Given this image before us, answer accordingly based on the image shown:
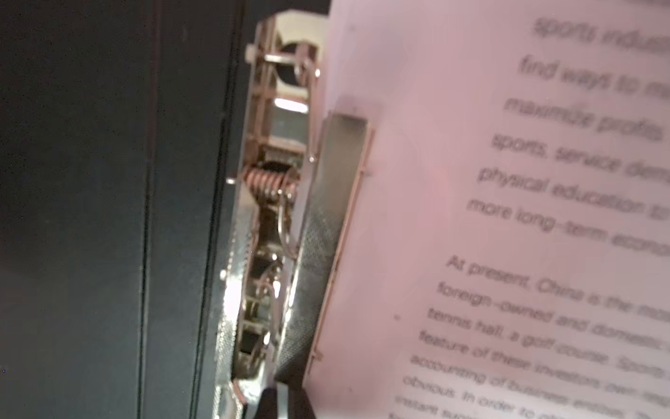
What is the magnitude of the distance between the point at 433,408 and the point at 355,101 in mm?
82

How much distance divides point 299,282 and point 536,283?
5.7 centimetres

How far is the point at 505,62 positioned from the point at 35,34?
0.11 m

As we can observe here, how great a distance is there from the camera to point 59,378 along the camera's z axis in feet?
0.33

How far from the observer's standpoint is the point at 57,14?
6.9 cm

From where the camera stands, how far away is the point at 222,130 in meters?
0.08

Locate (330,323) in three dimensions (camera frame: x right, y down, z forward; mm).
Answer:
(-2, 30, 89)

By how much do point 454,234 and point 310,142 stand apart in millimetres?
40

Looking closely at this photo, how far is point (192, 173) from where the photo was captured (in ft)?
0.26

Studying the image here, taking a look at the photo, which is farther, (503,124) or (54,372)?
(54,372)

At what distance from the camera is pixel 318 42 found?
2.82 inches

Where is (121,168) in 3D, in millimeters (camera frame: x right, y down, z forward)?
(-59, -11, 80)

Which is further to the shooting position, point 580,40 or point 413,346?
point 413,346

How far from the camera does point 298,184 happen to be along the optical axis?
7.9cm

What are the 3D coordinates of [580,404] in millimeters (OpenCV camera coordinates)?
(62, 47, 93)

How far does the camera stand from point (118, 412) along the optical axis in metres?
0.10

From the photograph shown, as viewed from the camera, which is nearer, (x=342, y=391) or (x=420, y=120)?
(x=420, y=120)

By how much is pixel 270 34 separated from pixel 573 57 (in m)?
0.06

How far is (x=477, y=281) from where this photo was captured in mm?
85

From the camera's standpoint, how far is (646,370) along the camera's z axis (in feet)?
0.29
